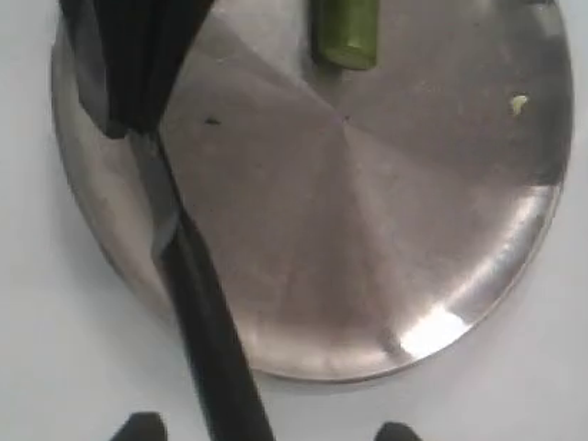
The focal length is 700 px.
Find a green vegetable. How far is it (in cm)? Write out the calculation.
Location: (344, 30)
Endpoints: (309, 35), (376, 35)
Size in pixels = 376 - 309 = 67 px
Actual size ≈ 3.1 cm
Depth = focal length × actual size / size in pixels = 700 × 3.1 / 67 = 32.4 cm
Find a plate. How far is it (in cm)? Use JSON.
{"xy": [369, 186], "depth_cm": 33.6}
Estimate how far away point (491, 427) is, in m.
0.40
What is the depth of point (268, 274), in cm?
32.4
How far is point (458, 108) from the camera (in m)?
0.35
